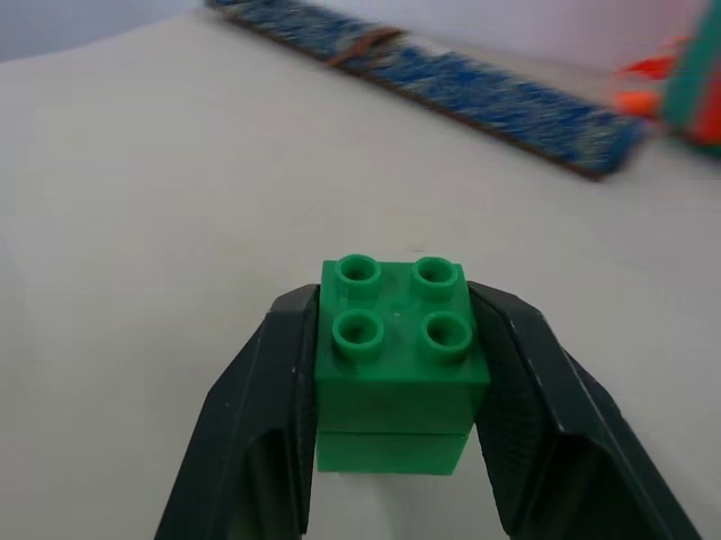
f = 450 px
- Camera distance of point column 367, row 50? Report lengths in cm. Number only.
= 34.9
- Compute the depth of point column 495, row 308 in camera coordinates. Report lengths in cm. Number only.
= 7.8
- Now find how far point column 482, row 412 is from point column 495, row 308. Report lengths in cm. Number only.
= 2.0
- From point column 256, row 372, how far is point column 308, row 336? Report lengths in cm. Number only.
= 1.2
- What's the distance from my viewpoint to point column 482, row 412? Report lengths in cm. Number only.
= 8.1
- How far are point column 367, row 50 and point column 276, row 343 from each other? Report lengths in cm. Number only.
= 33.7
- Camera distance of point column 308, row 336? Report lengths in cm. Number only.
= 7.4
